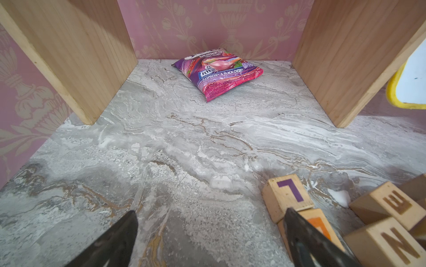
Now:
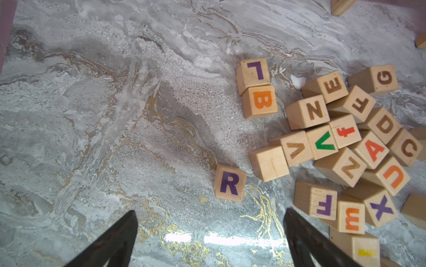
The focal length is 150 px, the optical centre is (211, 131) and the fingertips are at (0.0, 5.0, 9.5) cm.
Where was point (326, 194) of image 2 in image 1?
out of view
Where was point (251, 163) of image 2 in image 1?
out of view
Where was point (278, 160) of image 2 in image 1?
out of view
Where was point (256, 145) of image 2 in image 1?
out of view
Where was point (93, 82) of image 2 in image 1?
[85, 218]
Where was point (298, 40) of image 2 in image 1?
[316, 151]
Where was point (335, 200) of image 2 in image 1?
out of view
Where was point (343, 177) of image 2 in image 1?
out of view
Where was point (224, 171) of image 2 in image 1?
out of view
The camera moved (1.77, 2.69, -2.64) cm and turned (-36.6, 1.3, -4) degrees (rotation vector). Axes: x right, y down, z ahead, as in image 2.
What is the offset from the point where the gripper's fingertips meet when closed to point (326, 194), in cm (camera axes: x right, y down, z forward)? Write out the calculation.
Same point in image 1: out of view, so can't triangulate
Depth ≈ 15.8 cm
Right of the camera ≈ 12.1 cm
Down from the camera ≈ 6.2 cm
From the fingertips = (right, down, depth) - fingertips = (12.1, 6.2, 15.8) - (0.0, 5.0, 9.5) = (12.1, 1.2, 6.3) cm
Between the fingers? no
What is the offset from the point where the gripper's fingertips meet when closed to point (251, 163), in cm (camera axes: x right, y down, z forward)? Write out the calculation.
Same point in image 1: out of view, so can't triangulate
Depth ≈ 18.4 cm
Right of the camera ≈ 4.9 cm
Down from the camera ≈ 3.7 cm
From the fingertips = (right, down, depth) - fingertips = (4.9, 3.7, 18.4) - (0.0, 5.0, 9.5) = (4.9, -1.3, 8.9) cm
Between the fingers? no
